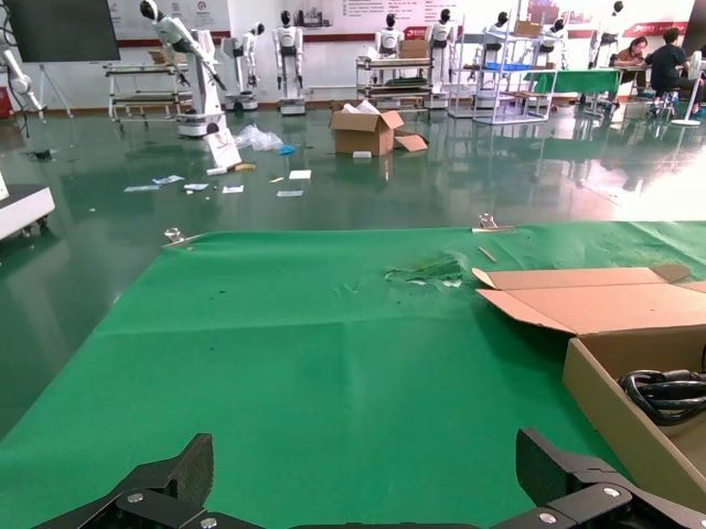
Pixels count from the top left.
Estimate the distance from the camera to the spot at <510, 204>. (Unit: cm) Format: JSON
Answer:
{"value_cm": 296}
Which is farther out, the spot at <688, 358> or the spot at <629, 405>? Format: JSON
Answer:
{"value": "spot at <688, 358>"}
Looking at this photo, what's the depth of the spot at <618, 241> (cm)? Format: JSON
Answer:
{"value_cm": 75}
how much behind the spot at <658, 198> is the spot at <512, 148>
(Unit: cm) Format: JSON
Answer:
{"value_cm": 122}
